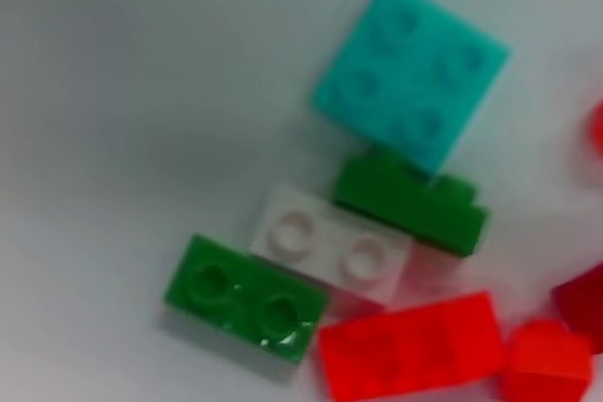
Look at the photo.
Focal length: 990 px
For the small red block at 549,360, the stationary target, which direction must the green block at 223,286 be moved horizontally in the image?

Right

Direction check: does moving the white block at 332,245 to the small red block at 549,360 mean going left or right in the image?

Right

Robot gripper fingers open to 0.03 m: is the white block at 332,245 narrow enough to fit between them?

Yep

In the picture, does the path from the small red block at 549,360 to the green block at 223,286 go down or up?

Up

